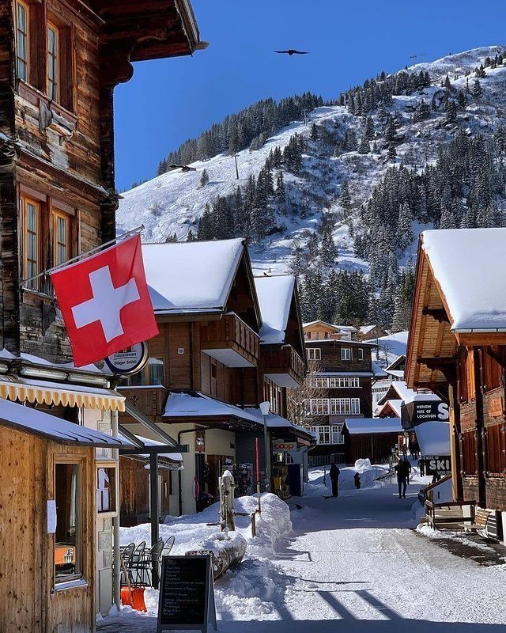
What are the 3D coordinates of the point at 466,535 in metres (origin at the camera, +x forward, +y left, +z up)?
(22.88, -5.28, -5.40)

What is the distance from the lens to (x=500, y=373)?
20.3m

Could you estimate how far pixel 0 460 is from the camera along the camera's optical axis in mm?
9930

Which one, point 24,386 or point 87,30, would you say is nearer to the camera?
point 24,386

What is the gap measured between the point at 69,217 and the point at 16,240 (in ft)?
6.98

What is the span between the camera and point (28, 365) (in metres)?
11.3

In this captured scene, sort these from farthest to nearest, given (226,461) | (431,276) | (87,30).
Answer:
(226,461)
(431,276)
(87,30)

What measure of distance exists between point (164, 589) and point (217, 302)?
829 inches

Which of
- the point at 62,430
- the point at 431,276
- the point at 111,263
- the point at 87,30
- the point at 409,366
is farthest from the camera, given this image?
the point at 409,366

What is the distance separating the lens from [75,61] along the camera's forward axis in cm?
1405

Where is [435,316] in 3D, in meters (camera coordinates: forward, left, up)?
(22.70, -4.47, 0.01)

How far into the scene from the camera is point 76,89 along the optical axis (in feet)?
46.2

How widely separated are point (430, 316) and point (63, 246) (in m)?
11.9

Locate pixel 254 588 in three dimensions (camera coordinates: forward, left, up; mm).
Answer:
(14070, -18, -4126)

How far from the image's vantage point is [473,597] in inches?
515

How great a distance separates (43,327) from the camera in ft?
41.4

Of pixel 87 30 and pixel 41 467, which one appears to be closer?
pixel 41 467

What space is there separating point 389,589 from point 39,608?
627 centimetres

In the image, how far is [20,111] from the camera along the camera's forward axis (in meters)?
12.4

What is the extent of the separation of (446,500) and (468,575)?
13.6 metres

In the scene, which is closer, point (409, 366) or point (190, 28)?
point (190, 28)

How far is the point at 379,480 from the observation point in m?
62.4

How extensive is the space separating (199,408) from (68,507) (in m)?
18.2
